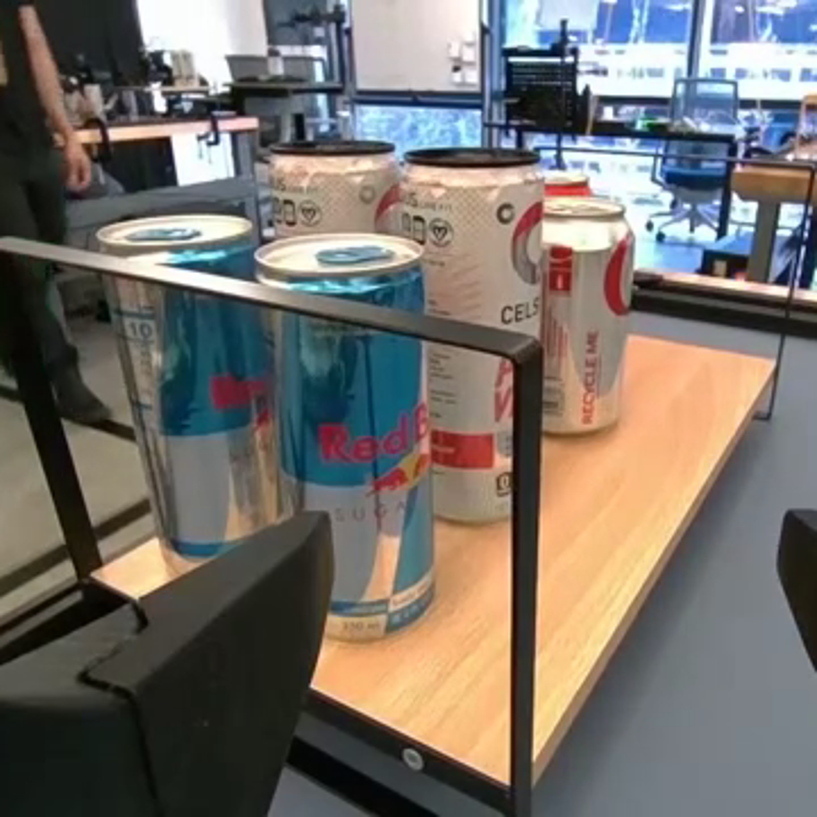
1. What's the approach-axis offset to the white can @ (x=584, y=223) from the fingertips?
approx. 0.287 metres
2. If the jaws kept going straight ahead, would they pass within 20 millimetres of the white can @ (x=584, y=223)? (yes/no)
no
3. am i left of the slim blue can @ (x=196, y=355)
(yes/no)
no
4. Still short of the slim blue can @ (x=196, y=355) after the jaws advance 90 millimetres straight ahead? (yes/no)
yes
